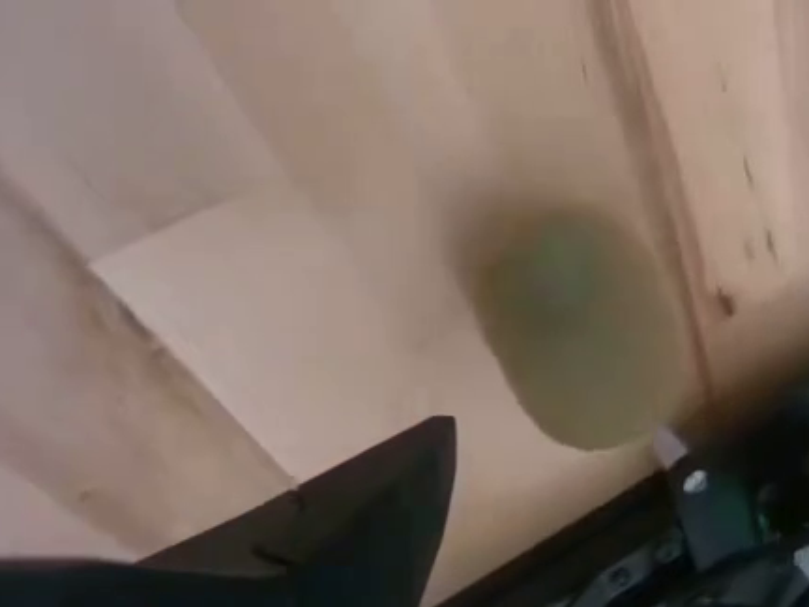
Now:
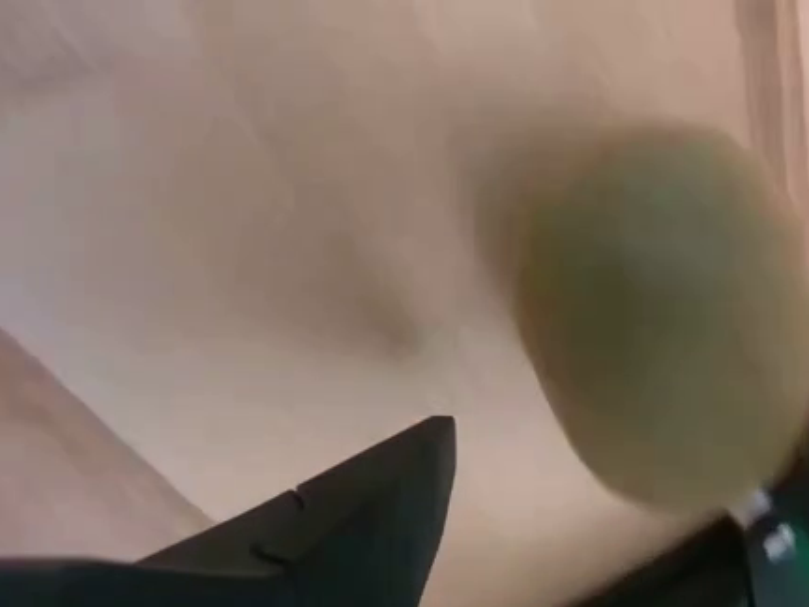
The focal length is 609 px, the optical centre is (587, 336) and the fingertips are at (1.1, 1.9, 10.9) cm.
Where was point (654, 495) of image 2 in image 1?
[590, 444]
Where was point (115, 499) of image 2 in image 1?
[224, 454]
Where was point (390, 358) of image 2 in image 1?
[406, 354]
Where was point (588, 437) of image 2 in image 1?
[537, 407]
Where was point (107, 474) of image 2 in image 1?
[223, 440]
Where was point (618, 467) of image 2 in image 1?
[559, 425]
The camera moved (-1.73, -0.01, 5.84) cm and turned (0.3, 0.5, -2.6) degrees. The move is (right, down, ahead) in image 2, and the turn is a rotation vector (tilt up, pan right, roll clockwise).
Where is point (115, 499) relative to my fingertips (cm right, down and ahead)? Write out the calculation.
In image 1: (224, 454)
Lens distortion: small
With the camera's turn undone = (224, 454) rotated by (-0.3, -0.5, 2.6) degrees = (211, 441)
Disparity in x = 211 - 115 = 96 px
Pixels from centre = 211 - 587 = -376 px
Depth = (focal length * move right - pixels from centre * move ahead) / disparity = (609 * (-1.73) - (-376) * 5.84) / 96 = (-1053.57 - (-2195.84)) / 96 = 1142.27 / 96 = 11.9 cm
Right of the camera ≈ -9.4 cm
Down from the camera ≈ 3.3 cm
Offset = (right, down, depth) - fingertips = (-9.4, 3.3, 11.9) - (1.1, 1.9, 10.9) = (-10.5, 1.4, 1.0) cm
Between the fingers? no
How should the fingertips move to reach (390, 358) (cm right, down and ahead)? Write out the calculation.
In image 1: (406, 354)
Lens distortion: small
With the camera's turn undone = (406, 354) rotated by (-0.3, -0.5, 2.6) degrees = (399, 349)
Disparity in x = 399 - 390 = 9 px, too small to triangulate
Estimated depth ≈ 11.8 cm
Right of the camera = (x - centre x) * depth / focal length = (390 - 587) * 11.8 / 609 = -3.8 cm
Down from the camera = (y - centre y) * depth / focal length = (358 - 336) * 11.8 / 609 = 0.4 cm
Offset = (right, down, depth) - fingertips = (-3.8, 0.4, 11.8) - (1.1, 1.9, 10.9) = (-4.9, -1.5, 0.9) cm
Between the fingers? maybe
